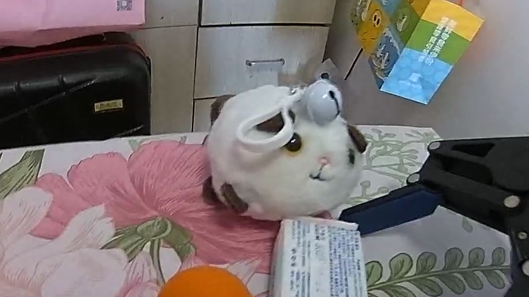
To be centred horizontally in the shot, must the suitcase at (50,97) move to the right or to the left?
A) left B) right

B

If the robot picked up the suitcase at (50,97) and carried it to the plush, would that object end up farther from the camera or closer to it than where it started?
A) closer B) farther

A

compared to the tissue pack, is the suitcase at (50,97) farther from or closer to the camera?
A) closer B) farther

B

